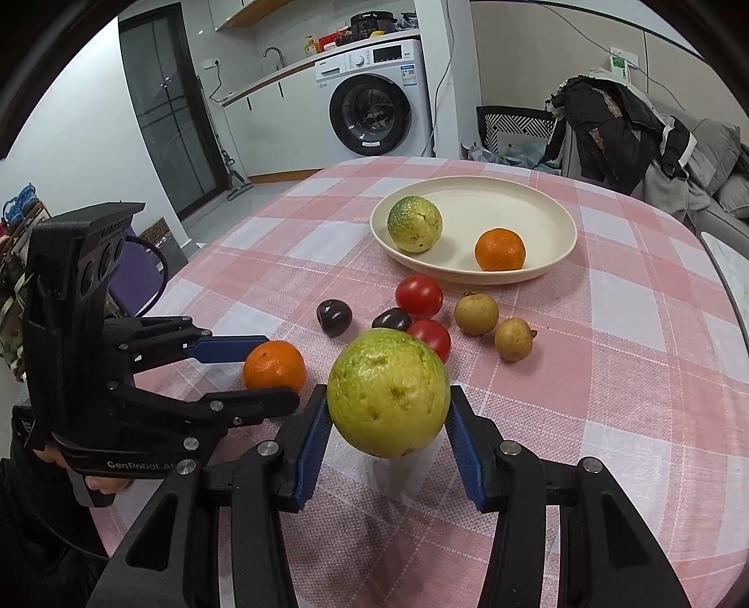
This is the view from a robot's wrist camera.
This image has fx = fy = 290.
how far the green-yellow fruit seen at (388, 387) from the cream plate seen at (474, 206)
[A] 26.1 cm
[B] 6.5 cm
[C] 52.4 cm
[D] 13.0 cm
A
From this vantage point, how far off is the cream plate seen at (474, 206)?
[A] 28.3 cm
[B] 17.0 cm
A
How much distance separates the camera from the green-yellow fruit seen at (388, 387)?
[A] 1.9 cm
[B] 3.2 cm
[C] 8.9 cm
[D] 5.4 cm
C
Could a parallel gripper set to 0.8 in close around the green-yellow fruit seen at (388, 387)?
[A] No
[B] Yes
A
